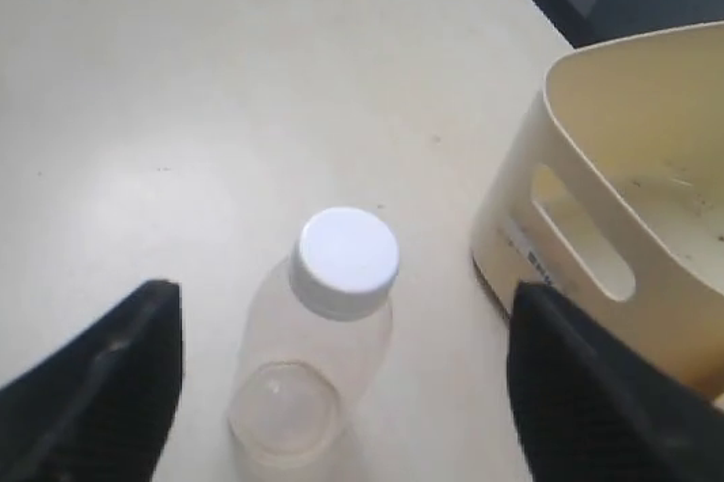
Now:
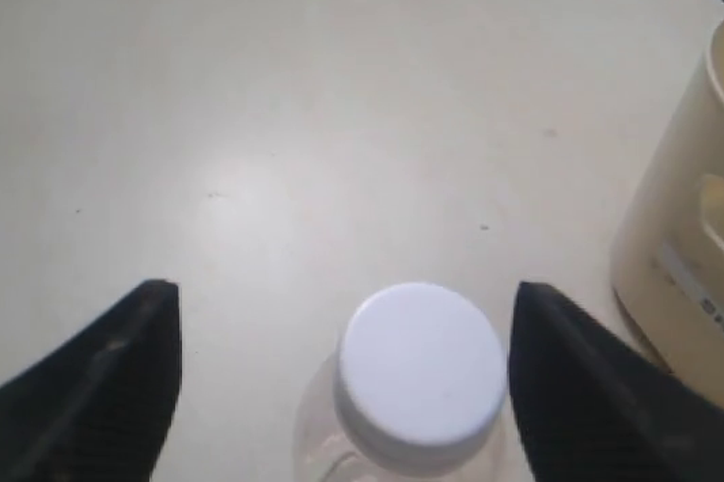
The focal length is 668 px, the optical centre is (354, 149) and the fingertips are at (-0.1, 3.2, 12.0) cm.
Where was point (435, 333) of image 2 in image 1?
[356, 235]
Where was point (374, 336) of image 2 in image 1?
[321, 236]
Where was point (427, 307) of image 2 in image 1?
[351, 221]
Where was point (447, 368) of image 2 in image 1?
[363, 253]
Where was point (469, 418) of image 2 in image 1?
[375, 279]
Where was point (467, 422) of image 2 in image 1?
[374, 282]
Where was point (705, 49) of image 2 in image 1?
[542, 79]
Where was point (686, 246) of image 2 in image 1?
[521, 216]
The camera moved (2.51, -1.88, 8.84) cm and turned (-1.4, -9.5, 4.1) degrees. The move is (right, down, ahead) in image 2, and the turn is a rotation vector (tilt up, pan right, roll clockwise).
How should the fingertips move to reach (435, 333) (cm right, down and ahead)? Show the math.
Match in image 1: (356, 235)
Lens distortion: small
With the camera's turn undone = (356, 235) rotated by (1.4, 9.5, -4.1) degrees = (473, 215)
Parallax in y = 215 - 333 = -118 px
Pixels from centre = 215 - 149 = 66 px
Depth = (focal length * move down - pixels from centre * move ahead) / parallax = (668 * (-1.88) - 66 * 8.84) / (-118) = (-1255.84 - 583.44) / (-118) = -1839.28 / (-118) = 15.6 cm
Right of the camera = (x - centre x) * depth / focal length = (435 - 354) * 15.6 / 668 = 1.9 cm
Down from the camera = (y - centre y) * depth / focal length = (333 - 149) * 15.6 / 668 = 4.3 cm
Offset = (right, down, depth) - fingertips = (1.9, 4.3, 15.6) - (-0.1, 3.2, 12.0) = (2.0, 1.1, 3.6) cm
Would the fingertips close on that exact spot? no
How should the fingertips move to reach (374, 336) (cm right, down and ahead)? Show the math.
Match in image 1: (321, 236)
Lens distortion: small
With the camera's turn undone = (321, 236) rotated by (1.4, 9.5, -4.1) degrees = (438, 218)
Parallax in y = 218 - 336 = -118 px
Pixels from centre = 218 - 149 = 69 px
Depth = (focal length * move down - pixels from centre * move ahead) / parallax = (668 * (-1.88) - 69 * 8.84) / (-118) = (-1255.84 - 609.96) / (-118) = -1865.8 / (-118) = 15.8 cm
Right of the camera = (x - centre x) * depth / focal length = (374 - 354) * 15.8 / 668 = 0.5 cm
Down from the camera = (y - centre y) * depth / focal length = (336 - 149) * 15.8 / 668 = 4.4 cm
Offset = (right, down, depth) - fingertips = (0.5, 4.4, 15.8) - (-0.1, 3.2, 12.0) = (0.6, 1.2, 3.8) cm
Would the fingertips close on that exact spot? no
